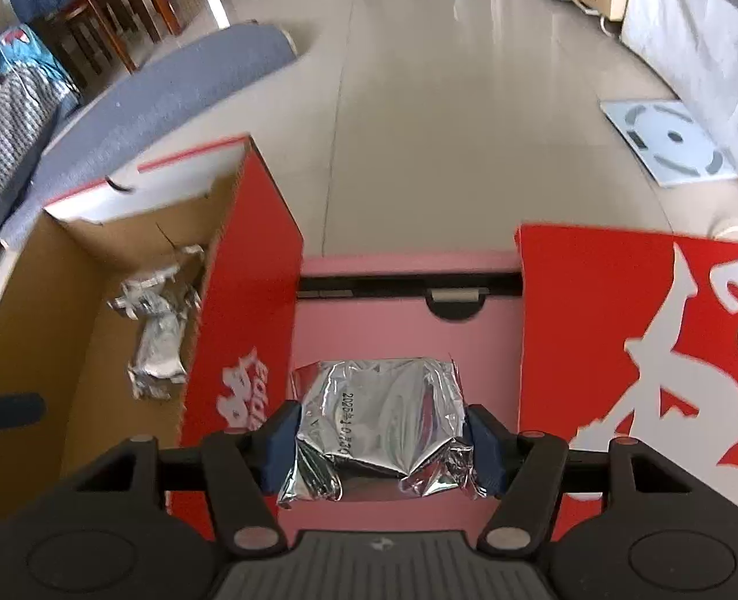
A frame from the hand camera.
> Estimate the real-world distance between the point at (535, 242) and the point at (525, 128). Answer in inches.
Approximately 24.7 in.
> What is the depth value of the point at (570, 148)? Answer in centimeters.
About 72.6 cm.
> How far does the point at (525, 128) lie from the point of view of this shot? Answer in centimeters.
The depth is 77.6 cm.
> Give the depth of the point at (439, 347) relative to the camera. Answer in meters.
0.295 m or so.
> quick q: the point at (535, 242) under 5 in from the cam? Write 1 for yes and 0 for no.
0
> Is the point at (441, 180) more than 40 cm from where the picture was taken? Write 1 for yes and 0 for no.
1
